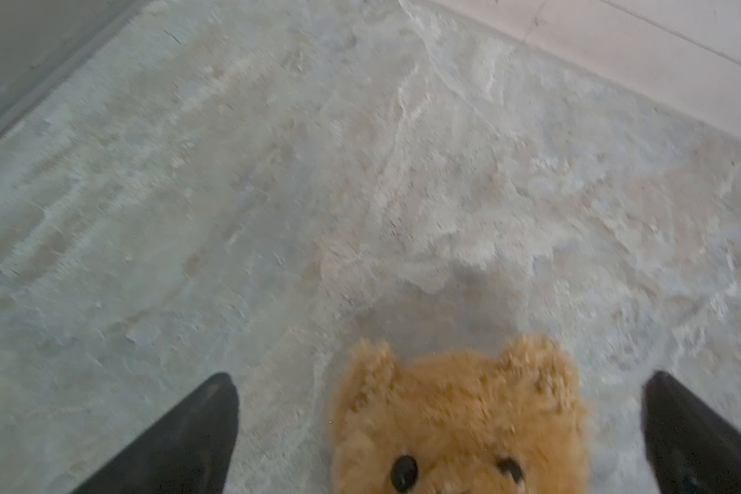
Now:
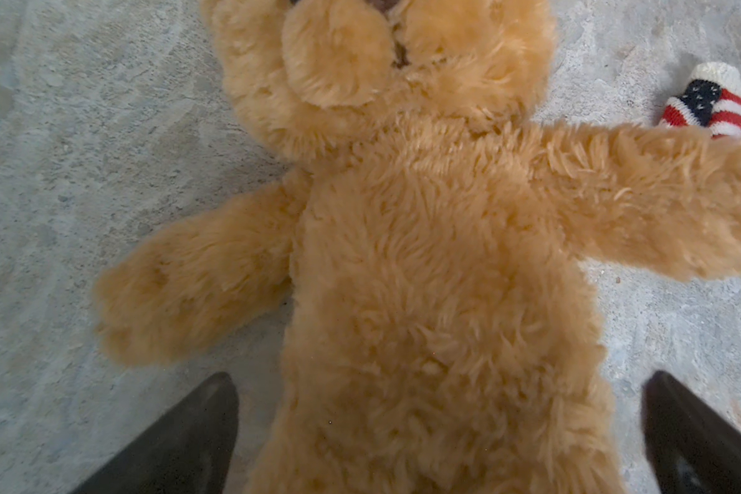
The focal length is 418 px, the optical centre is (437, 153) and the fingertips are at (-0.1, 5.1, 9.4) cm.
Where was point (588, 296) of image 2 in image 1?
out of view
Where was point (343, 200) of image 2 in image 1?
out of view
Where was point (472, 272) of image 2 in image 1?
out of view
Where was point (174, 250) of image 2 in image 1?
out of view
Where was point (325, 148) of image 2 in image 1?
out of view
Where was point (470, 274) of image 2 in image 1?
out of view
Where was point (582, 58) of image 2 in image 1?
[635, 461]
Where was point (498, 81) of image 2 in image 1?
out of view
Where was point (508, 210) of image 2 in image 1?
out of view
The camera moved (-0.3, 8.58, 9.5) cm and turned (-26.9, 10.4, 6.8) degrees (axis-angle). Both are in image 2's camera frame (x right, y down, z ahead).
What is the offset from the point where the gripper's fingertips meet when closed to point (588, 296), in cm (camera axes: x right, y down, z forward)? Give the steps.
Same point in image 1: out of view, so can't triangulate
Depth ≈ 12.3 cm
Right of the camera ≈ 4.4 cm
Down from the camera ≈ 3.9 cm
From the fingertips = (right, down, depth) - fingertips = (4.4, 3.9, 12.3) - (-0.1, 5.1, 9.4) = (4.5, -1.2, 2.9) cm
Between the fingers? no
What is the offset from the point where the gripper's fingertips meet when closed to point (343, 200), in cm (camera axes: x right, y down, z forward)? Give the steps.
Same point in image 1: out of view, so can't triangulate
Depth ≈ 12.8 cm
Right of the camera = (x - centre x) * depth / focal length = (343 - 437) * 12.8 / 418 = -2.9 cm
Down from the camera = (y - centre y) * depth / focal length = (200 - 153) * 12.8 / 418 = 1.4 cm
From the fingertips = (right, down, depth) - fingertips = (-2.9, 1.4, 12.8) - (-0.1, 5.1, 9.4) = (-2.8, -3.7, 3.4) cm
Between the fingers? no
